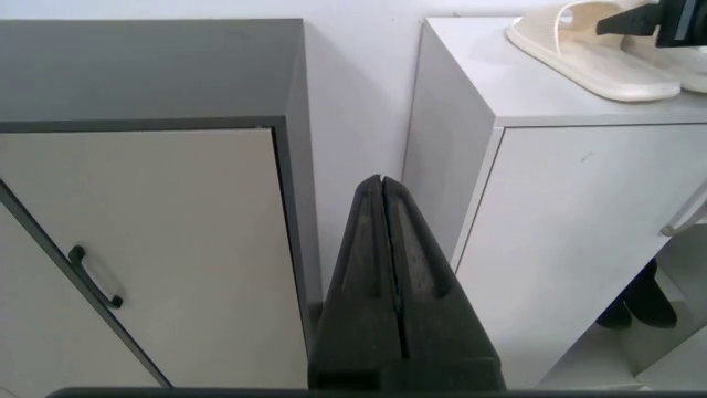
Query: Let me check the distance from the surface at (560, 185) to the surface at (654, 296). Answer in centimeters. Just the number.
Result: 49.3
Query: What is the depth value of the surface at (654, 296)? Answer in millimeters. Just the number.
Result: 678
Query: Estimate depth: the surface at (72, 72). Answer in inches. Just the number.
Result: 15.2
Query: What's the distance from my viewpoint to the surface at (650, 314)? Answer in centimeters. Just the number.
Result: 69.3
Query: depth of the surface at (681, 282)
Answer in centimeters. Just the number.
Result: 63.3
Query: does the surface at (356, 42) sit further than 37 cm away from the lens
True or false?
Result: True.
